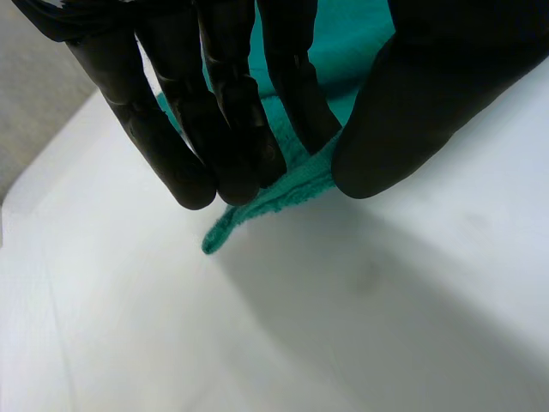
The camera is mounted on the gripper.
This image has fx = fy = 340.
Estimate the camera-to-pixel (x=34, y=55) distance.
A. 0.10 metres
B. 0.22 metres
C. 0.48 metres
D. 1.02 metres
C
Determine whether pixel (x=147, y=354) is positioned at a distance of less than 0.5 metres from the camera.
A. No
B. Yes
B
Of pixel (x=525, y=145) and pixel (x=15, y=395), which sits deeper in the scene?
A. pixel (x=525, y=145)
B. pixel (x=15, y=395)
B
